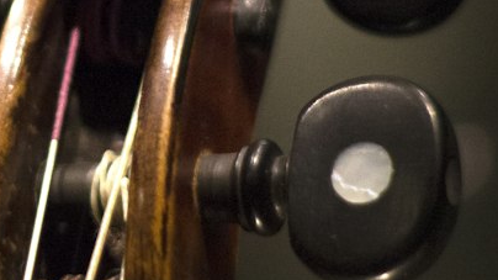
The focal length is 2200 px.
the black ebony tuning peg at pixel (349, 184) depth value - 228mm
